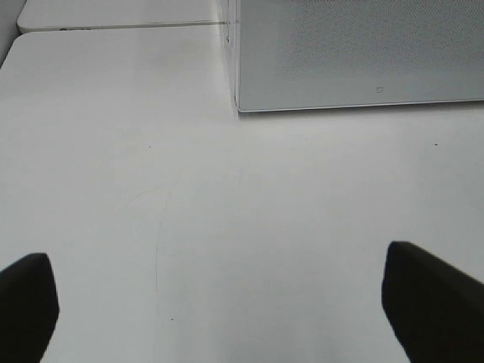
<question>Lateral offset direction of the microwave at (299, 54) relative to the TCP: left or right?</question>
<answer>right</answer>
<question>Estimate how far from the lens the microwave is. Use inches. Leave out the unit.</question>
<answer>18.2</answer>
<question>up or down, end-effector frame, gripper line to the microwave, how far
Use inches. Leave out the unit. Use signs: + is up.</question>
<answer>+1.7</answer>
